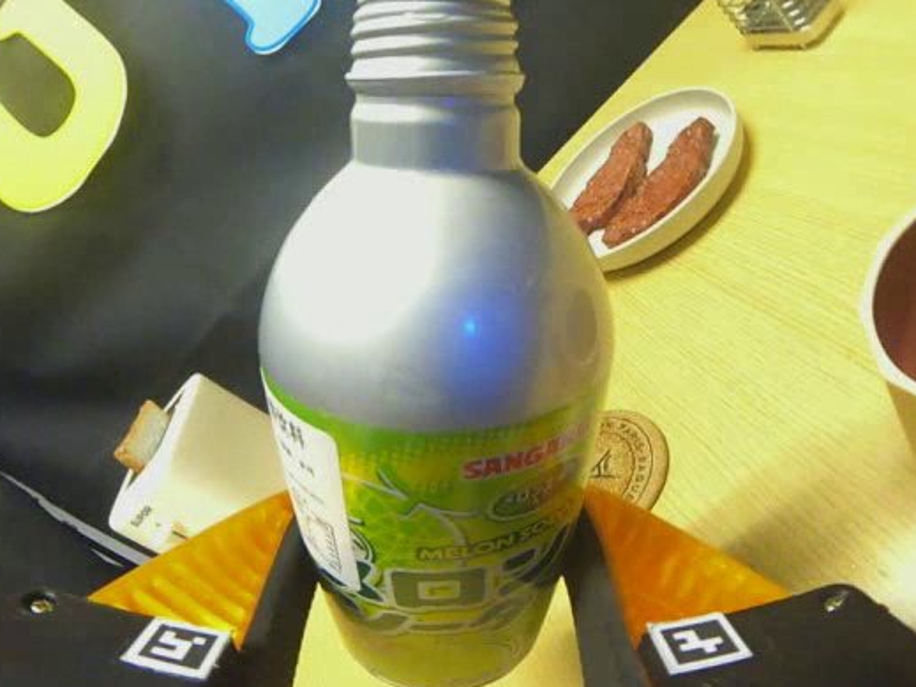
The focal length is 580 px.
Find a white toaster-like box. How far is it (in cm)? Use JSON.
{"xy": [196, 465], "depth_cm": 40.8}
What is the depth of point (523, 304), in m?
0.082
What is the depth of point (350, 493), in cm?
9.0
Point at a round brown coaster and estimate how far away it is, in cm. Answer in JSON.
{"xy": [634, 456], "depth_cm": 29.3}
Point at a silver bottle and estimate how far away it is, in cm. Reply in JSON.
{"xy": [435, 311], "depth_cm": 7.9}
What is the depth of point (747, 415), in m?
0.258
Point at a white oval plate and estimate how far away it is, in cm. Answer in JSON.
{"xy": [653, 173], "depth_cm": 46.7}
